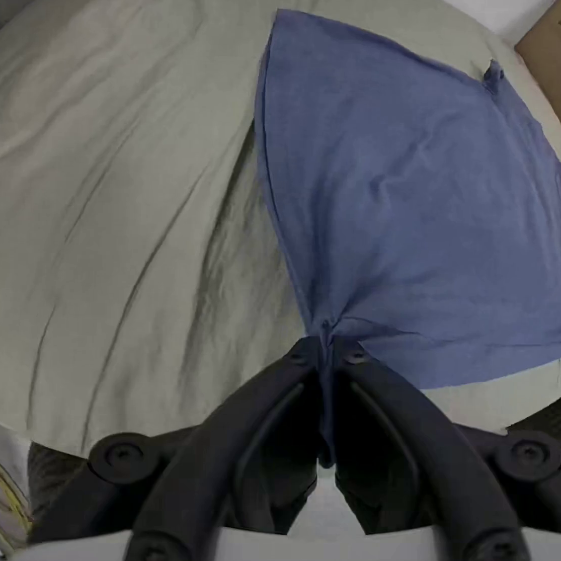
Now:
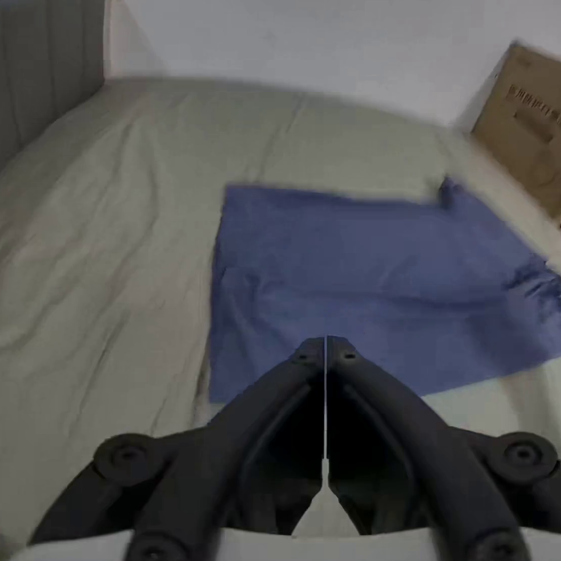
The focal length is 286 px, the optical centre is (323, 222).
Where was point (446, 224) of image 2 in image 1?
[489, 102]
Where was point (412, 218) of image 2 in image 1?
[458, 85]
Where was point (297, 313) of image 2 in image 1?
[347, 125]
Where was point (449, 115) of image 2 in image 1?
[496, 23]
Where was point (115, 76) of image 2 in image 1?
out of view
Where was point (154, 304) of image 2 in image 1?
[193, 96]
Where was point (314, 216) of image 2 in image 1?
[366, 52]
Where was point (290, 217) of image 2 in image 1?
[342, 46]
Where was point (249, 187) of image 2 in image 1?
[302, 14]
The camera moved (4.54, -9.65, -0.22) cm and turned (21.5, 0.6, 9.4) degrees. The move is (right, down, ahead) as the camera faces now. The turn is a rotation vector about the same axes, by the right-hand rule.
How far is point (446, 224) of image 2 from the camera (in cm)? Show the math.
Match in image 1: (489, 102)
Lens distortion: too large to triangulate
Depth by eye ≈ 53.6 cm
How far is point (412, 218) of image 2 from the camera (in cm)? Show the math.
Match in image 1: (458, 85)
Lens distortion: too large to triangulate
Depth by eye ≈ 51.8 cm
